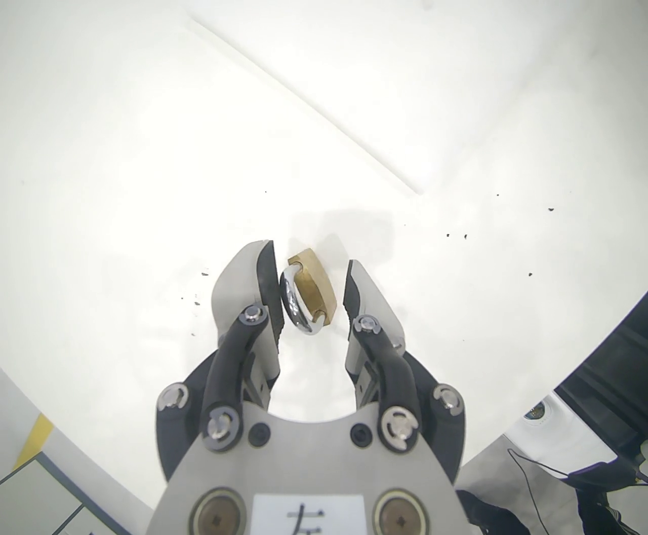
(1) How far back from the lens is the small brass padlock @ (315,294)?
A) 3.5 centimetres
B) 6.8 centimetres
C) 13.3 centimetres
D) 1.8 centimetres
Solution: C
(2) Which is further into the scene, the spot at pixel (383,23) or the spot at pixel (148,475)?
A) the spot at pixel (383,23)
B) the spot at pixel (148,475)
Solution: B
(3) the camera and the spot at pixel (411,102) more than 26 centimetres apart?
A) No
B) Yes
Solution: A
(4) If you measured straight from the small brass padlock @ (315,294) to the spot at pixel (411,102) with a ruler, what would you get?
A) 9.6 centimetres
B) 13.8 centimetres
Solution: B
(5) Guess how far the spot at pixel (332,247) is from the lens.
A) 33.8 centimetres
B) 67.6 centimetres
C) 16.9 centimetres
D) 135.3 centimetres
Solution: C
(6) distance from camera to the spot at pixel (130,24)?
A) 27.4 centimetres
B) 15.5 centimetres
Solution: B
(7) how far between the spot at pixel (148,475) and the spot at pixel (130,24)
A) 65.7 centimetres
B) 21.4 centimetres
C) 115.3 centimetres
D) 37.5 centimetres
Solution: D
